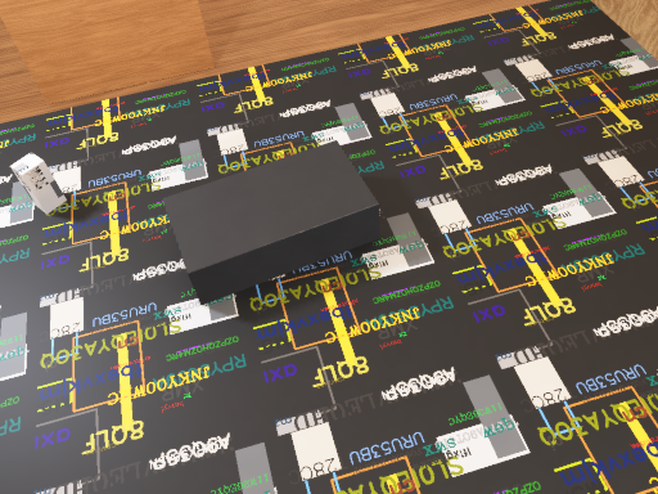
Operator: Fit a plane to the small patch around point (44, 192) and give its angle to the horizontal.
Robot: Approx. 90 degrees.
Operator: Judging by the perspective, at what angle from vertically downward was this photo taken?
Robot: Approx. 39 degrees.
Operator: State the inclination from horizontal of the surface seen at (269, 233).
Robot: Approx. 0 degrees.
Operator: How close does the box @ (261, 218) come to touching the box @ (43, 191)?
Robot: Approx. 150 mm.
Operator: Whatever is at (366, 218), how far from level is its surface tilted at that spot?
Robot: Approx. 90 degrees.
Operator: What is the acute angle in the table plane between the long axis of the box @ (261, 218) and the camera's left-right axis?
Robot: Approx. 23 degrees.
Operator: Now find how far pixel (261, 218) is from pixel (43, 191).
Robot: Approx. 268 mm.
